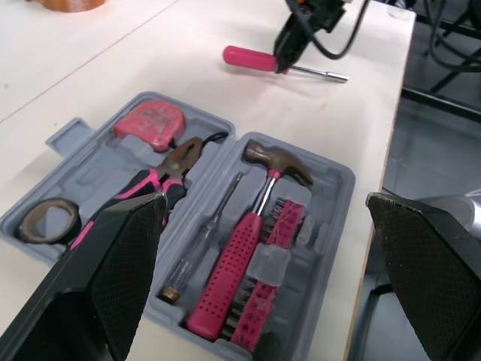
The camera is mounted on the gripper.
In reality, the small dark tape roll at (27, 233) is 4.5 cm wide.
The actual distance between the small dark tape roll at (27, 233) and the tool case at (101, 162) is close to 8.5 cm.
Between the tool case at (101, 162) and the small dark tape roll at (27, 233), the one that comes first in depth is the small dark tape roll.
